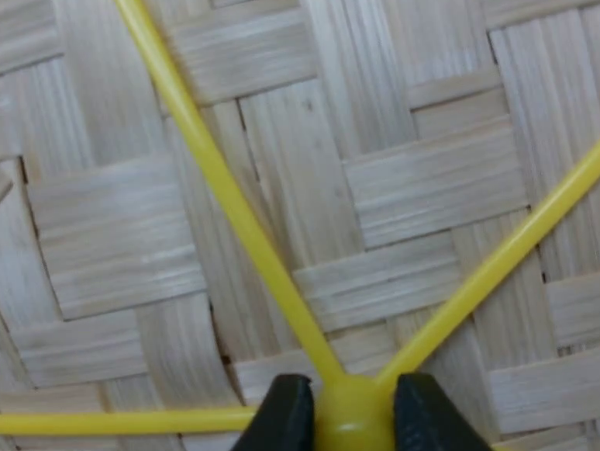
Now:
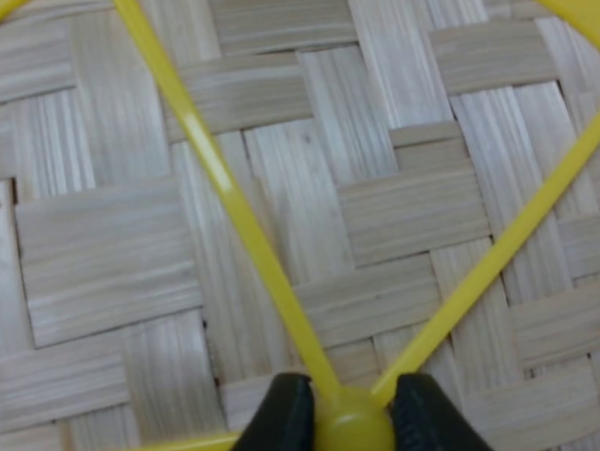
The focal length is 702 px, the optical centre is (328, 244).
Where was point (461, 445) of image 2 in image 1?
on the gripper
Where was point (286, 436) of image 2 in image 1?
on the gripper
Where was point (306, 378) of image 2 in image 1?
on the gripper
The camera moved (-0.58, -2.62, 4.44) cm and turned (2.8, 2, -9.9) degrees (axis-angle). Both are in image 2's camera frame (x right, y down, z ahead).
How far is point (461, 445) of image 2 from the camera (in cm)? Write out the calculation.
Match in image 1: it moves with the camera, so can't triangulate
Estimated depth: about 9.0 cm
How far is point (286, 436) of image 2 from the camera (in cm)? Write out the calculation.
Match in image 1: it moves with the camera, so can't triangulate
Estimated depth: about 9.3 cm
